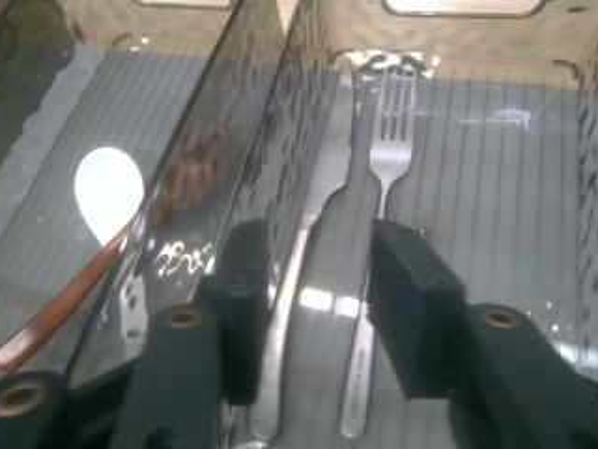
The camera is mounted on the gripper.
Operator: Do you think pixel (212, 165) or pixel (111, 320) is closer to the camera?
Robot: pixel (111, 320)
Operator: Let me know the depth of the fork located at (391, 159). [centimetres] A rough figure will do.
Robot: around 24 cm
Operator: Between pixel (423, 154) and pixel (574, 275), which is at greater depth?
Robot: pixel (423, 154)
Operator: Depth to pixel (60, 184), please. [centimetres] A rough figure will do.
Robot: around 27 cm
